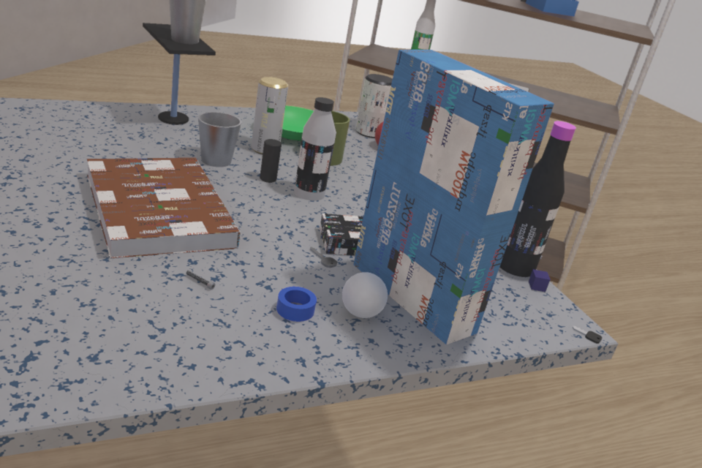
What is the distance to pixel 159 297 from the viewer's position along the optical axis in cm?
79.2

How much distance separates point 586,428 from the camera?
1937mm

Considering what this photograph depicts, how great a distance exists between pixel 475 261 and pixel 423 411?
3.993 ft

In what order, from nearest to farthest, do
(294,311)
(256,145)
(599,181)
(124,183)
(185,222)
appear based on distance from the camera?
(294,311), (185,222), (124,183), (256,145), (599,181)

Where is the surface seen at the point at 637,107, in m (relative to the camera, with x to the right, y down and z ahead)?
(2.436, -1.080, 5.639)

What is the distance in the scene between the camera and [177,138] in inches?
48.10

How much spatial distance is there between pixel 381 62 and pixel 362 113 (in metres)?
0.755

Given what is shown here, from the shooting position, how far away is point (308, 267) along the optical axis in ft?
2.990

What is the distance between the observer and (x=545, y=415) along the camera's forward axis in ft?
6.417

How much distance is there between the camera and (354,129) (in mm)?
1438

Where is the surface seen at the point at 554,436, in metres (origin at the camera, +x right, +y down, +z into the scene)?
(0.579, 0.577, 1.883)

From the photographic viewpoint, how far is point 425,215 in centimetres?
80.3

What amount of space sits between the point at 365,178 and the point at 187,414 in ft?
2.161

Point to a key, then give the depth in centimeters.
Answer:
[589, 335], 88.1 centimeters

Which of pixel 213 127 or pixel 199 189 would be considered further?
pixel 213 127

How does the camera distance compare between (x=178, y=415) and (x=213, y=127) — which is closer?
(x=178, y=415)

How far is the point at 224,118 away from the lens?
1.161 m

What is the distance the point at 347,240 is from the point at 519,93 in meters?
0.340
